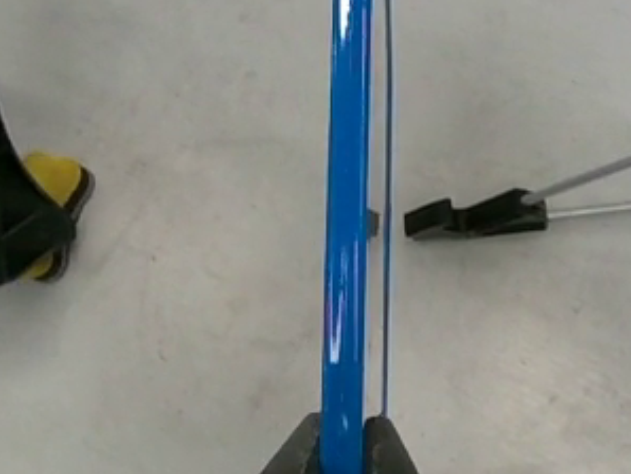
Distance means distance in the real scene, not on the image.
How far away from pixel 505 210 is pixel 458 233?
3.1 cm

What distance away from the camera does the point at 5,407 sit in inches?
18.77

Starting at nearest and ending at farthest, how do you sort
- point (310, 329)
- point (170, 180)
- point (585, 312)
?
point (585, 312) < point (310, 329) < point (170, 180)

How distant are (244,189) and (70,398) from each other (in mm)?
153

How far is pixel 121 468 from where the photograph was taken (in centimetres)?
45.1

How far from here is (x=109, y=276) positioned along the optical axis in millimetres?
484

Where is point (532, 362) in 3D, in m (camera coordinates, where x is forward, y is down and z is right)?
(0.415, 0.064, 0.111)

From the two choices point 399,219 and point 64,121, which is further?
point 64,121

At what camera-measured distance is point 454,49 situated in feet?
1.552

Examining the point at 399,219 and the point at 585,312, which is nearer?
the point at 585,312

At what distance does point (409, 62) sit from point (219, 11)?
0.395 feet

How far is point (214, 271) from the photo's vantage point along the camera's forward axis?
1.541 feet

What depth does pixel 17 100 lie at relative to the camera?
0.530m

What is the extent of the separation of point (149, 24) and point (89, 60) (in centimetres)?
4.2

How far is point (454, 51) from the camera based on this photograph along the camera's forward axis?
47.3 centimetres

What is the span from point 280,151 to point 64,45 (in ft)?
0.516

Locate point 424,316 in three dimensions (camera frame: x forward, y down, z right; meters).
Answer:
(0.435, 0.042, 0.058)

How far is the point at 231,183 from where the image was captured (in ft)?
1.582

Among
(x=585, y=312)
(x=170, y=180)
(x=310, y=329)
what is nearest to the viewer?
(x=585, y=312)

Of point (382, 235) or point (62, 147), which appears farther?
point (62, 147)

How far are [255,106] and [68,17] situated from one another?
0.138 metres

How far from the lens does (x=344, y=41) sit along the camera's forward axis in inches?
4.84

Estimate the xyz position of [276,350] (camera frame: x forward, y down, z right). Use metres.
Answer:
(0.449, 0.062, -0.021)
